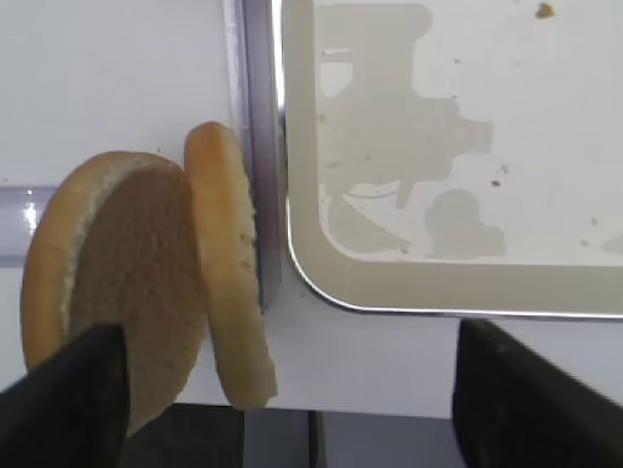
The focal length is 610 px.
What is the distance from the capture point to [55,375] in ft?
0.302

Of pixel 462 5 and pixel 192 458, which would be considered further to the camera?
pixel 192 458

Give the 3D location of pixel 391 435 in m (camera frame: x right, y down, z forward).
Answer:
(0.067, 0.170, 0.522)

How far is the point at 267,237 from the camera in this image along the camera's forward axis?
9.49 inches

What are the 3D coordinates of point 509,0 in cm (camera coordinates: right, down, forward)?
(6.5, -7.7, 20.5)

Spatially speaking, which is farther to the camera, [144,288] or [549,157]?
[549,157]

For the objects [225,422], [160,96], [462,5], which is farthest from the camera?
[225,422]

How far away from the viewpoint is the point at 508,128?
8.58 inches

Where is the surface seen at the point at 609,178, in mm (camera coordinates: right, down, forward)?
(105, -20, 220)

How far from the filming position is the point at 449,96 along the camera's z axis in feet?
0.710

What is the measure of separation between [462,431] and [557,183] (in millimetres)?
133

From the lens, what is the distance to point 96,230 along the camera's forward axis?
0.164m

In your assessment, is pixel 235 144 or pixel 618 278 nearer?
pixel 235 144

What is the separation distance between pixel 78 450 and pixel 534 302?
168mm

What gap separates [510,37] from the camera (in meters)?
0.208

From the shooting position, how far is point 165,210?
20.1cm

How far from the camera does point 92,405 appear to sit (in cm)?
10.0

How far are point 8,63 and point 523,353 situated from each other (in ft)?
0.701

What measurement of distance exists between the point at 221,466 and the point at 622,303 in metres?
1.084

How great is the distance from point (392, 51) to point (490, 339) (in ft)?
0.440

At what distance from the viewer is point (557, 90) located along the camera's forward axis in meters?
0.212

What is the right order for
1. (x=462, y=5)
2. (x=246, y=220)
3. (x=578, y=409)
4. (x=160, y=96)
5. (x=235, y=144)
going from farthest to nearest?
(x=160, y=96) > (x=462, y=5) > (x=235, y=144) > (x=246, y=220) > (x=578, y=409)

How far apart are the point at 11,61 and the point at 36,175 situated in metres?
0.045
